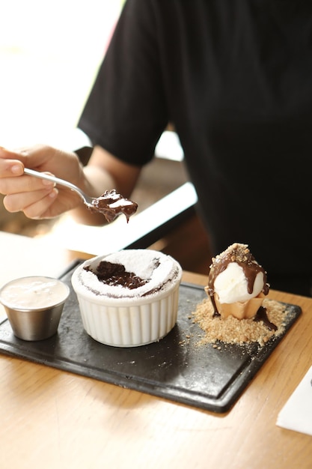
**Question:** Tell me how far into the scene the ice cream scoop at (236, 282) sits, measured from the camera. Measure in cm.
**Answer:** Close to 77.3 centimetres.

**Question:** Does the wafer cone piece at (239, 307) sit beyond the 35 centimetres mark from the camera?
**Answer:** Yes

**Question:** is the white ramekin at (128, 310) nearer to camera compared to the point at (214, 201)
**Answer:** Yes

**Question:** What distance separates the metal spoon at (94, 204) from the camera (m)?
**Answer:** 0.820 metres, roughly.

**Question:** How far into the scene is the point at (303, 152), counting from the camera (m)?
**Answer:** It's roughly 0.969 metres from the lens.

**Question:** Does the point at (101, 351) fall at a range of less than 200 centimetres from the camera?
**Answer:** Yes

